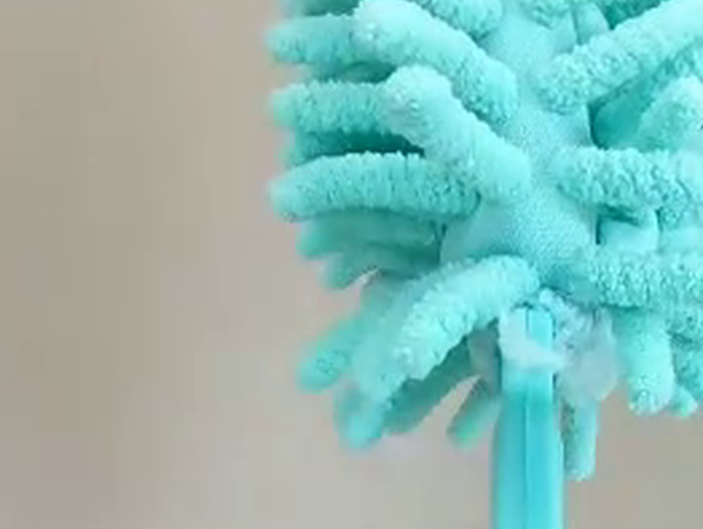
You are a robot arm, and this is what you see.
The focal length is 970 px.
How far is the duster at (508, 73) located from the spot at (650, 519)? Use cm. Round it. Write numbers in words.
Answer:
forty-three centimetres
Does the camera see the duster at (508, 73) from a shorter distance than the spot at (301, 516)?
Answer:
yes
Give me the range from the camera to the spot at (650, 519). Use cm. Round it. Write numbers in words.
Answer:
forty-nine centimetres
